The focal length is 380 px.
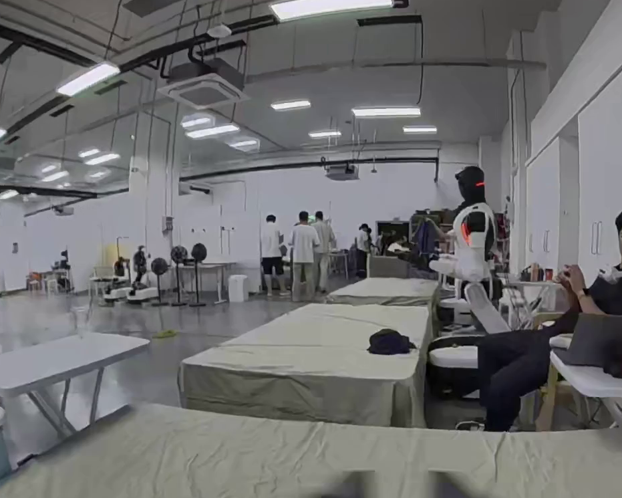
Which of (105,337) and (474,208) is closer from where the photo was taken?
(105,337)

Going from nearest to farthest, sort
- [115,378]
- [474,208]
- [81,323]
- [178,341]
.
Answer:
1. [81,323]
2. [474,208]
3. [115,378]
4. [178,341]

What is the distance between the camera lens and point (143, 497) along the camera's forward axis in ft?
2.32

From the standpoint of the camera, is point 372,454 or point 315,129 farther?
point 315,129

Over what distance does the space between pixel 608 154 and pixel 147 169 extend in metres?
8.26

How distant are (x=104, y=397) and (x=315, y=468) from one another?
8.397ft

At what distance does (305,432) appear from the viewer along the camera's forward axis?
1022mm

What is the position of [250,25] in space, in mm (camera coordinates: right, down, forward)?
(-814, -2552, 3959)

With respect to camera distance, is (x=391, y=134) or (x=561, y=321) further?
(x=391, y=134)

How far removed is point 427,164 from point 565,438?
7.12 m

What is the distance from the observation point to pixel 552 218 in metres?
3.63

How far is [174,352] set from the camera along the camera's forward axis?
149.72 inches

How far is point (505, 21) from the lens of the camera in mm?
5439

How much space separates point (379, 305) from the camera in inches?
135.82

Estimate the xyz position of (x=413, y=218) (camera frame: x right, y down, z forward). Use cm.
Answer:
(196.0, -62.7, 721.0)

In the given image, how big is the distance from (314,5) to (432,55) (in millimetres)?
4275

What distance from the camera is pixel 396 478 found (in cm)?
75.0

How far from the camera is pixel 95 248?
7.84 metres

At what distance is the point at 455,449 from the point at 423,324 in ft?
5.60

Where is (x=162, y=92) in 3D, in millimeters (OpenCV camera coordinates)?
(-2232, -2271, 5096)

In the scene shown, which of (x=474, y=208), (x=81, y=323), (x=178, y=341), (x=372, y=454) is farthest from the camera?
(x=178, y=341)

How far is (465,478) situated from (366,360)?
1.00m

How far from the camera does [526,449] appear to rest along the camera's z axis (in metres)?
0.78
